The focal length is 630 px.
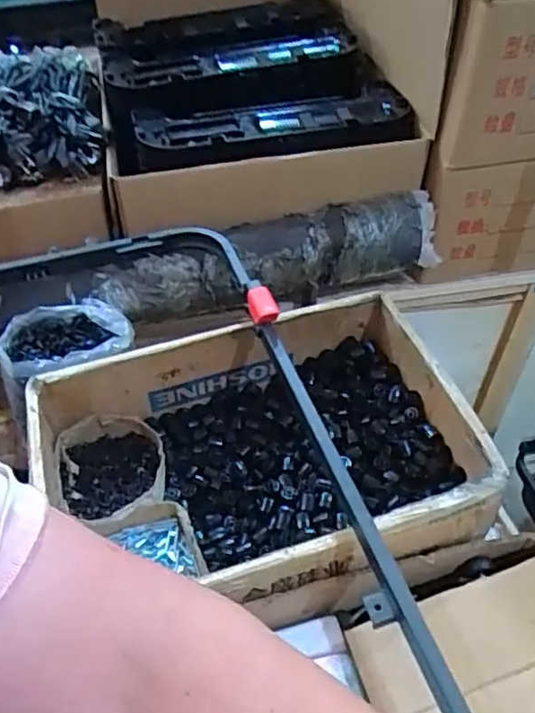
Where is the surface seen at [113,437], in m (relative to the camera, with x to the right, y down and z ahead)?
(-0.221, 0.116, 0.897)

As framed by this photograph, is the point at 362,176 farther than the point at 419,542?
Yes

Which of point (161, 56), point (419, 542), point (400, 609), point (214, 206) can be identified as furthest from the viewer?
point (161, 56)

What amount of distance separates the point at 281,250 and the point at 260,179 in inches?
5.06

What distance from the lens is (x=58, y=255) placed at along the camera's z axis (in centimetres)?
94.6

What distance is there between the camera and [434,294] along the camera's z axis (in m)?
1.231

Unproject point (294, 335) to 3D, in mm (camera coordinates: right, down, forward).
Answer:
(40, -31, 919)

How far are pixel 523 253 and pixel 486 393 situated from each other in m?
0.474

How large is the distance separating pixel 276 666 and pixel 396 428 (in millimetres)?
583

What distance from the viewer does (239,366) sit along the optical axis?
924 mm

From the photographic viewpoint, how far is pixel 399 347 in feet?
2.889

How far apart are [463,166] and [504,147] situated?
0.068 m

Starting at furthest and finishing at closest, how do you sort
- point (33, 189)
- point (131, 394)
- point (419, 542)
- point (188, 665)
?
point (33, 189) > point (131, 394) > point (419, 542) > point (188, 665)

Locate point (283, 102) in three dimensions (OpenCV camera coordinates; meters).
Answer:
(0.027, -0.434, 1.062)

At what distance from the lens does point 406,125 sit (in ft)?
3.453

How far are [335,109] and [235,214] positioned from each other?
0.256 meters

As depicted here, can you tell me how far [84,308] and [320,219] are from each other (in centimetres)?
40.3

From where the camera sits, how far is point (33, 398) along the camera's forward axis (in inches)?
31.45

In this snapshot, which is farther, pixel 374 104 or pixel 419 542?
pixel 374 104

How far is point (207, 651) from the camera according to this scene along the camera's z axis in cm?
29.4

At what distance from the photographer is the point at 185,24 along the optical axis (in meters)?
1.217

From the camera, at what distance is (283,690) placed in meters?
0.291

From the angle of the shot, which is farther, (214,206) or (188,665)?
(214,206)
